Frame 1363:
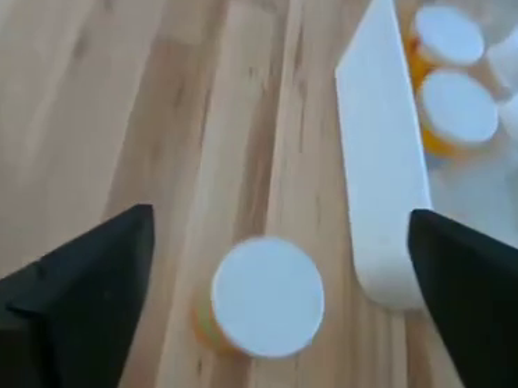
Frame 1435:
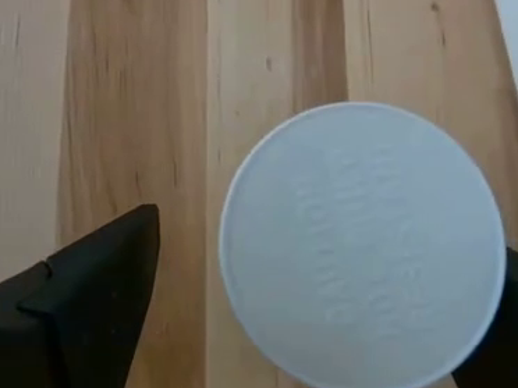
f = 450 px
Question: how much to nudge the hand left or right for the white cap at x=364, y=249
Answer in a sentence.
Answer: In the left-right direction, the white cap at x=364, y=249 is displaced from the claw by 0.9 cm to the right.

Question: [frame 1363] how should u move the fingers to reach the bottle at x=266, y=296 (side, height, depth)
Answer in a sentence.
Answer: Along the gripper's own axes, the bottle at x=266, y=296 is offset from the fingertips by 0.3 cm to the left, 6.0 cm down and 5.3 cm forward.

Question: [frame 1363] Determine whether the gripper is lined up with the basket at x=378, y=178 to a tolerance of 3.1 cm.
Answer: nope

